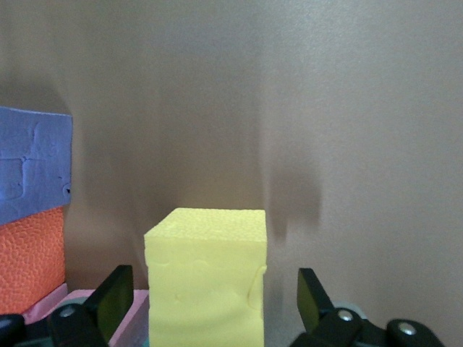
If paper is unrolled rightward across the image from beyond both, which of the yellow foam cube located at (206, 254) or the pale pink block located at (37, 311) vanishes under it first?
The pale pink block.
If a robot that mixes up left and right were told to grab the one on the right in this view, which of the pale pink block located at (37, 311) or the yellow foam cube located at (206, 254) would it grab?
The pale pink block.
